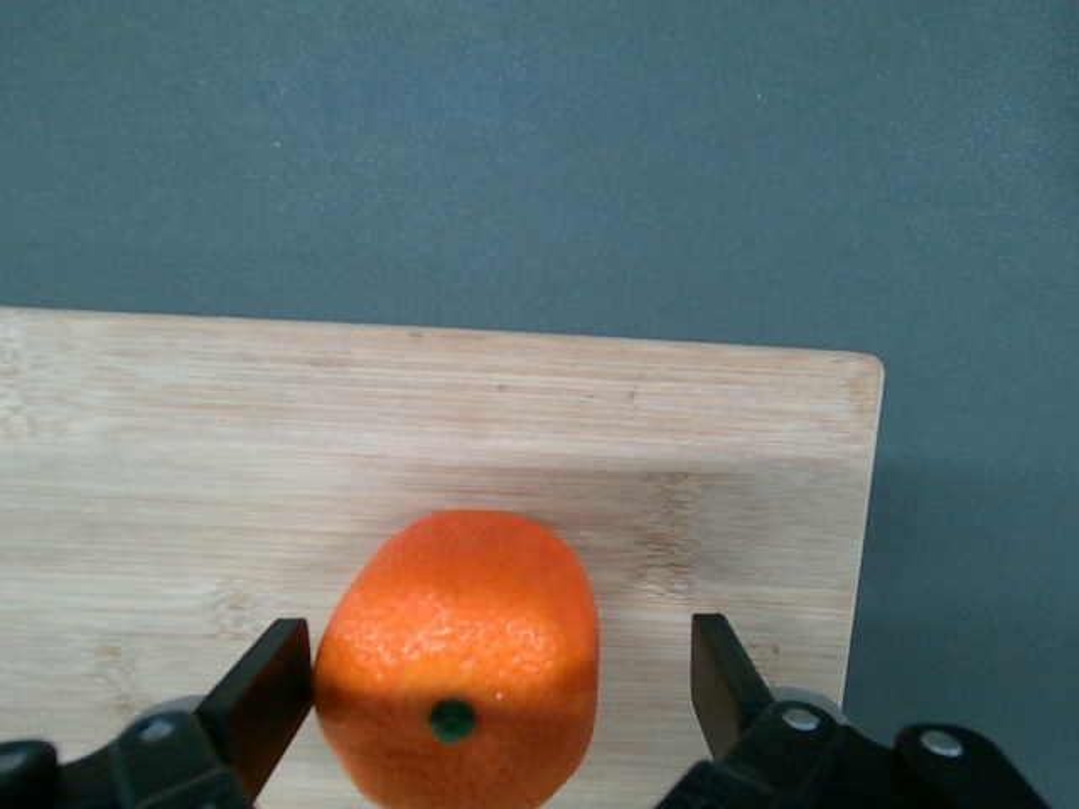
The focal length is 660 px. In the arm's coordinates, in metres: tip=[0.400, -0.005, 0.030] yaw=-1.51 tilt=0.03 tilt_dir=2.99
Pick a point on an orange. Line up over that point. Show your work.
Orange: pixel (459, 658)
Where the gripper would land: (503, 658)
Gap right in the picture ≈ -0.006 m
Gap up in the picture ≈ 0.017 m
Picture right, in the arm's axes = (cos(yaw), sin(yaw)) = (cos(-1.51), sin(-1.51)) = (0.061, -0.998)
Picture up, in the arm's axes = (-sin(yaw), cos(yaw)) = (0.998, 0.061)
Move = gap right × picture right + gap up × picture up = -0.006 × (0.061, -0.998) + 0.017 × (0.998, 0.061) = (0.017, 0.007) m
Target = tip + move = (0.400, -0.005) + (0.017, 0.007) = (0.417, 0.002) m
Distance to move = √(0.017² + 0.007²) = 0.018 m
Lined up already (within 0.02 m)? 0.018 < 0.02, so yes
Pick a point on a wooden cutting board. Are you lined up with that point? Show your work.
Wooden cutting board: pixel (208, 472)
Where the gripper would land: (503, 658)
Gap right in the picture ≈ -0.083 m
Gap up in the picture ≈ 0.044 m
Picture right, in the arm's axes = (cos(yaw), sin(yaw)) = (cos(-1.51), sin(-1.51)) = (0.061, -0.998)
Picture up, in the arm's axes = (-sin(yaw), cos(yaw)) = (0.998, 0.061)
Move = gap right × picture right + gap up × picture up = -0.083 × (0.061, -0.998) + 0.044 × (0.998, 0.061) = (0.039, 0.086) m
Target = tip + move = (0.400, -0.005) + (0.039, 0.086) = (0.439, 0.081) m
Distance to move = √(0.039² + 0.086²) = 0.094 m
Lined up (within 0.02 m)? 0.094 ≥ 0.02, so no
